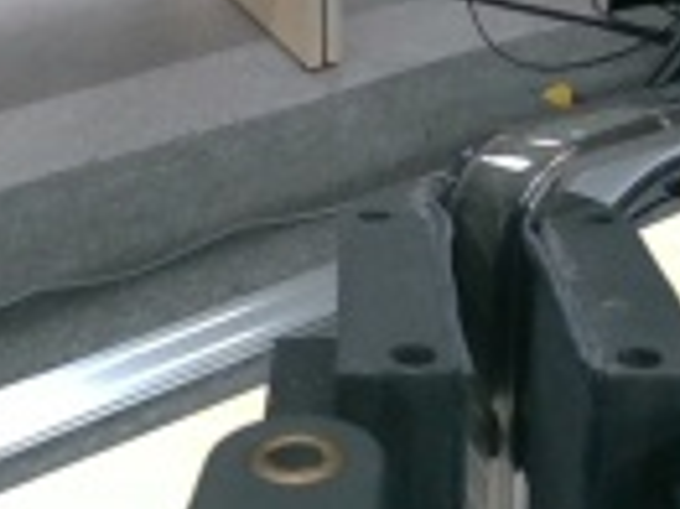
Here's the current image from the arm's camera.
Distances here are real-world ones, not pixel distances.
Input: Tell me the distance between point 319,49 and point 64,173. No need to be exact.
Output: 0.5 meters
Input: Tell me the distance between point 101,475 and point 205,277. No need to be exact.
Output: 1.1 meters
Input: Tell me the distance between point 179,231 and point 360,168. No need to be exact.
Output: 0.3 meters
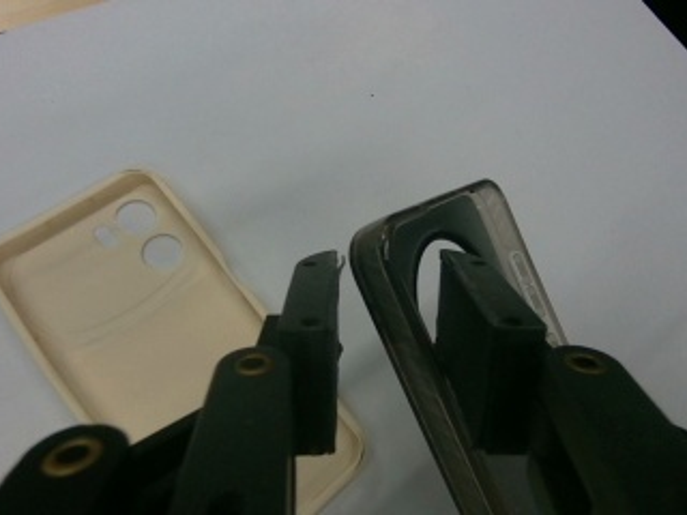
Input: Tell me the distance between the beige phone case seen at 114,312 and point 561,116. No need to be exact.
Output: 0.3 meters
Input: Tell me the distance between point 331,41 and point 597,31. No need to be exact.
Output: 0.2 meters
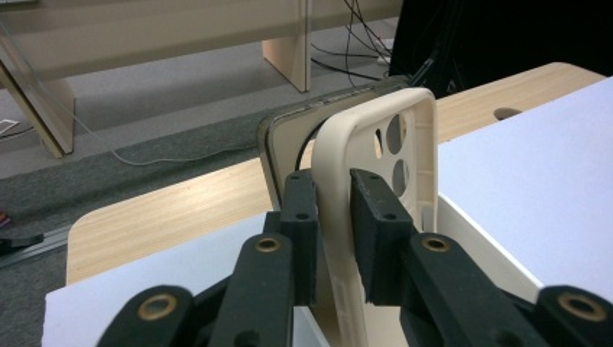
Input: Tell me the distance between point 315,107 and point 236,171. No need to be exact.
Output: 0.3 meters
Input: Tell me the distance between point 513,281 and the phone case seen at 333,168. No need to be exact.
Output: 0.1 meters
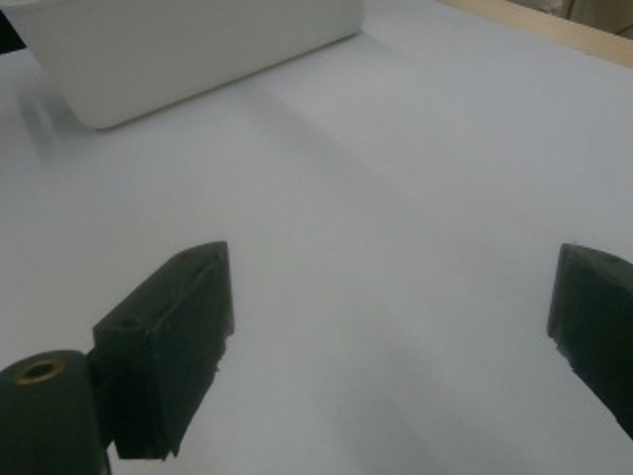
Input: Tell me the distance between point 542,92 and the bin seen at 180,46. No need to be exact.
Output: 0.3 meters
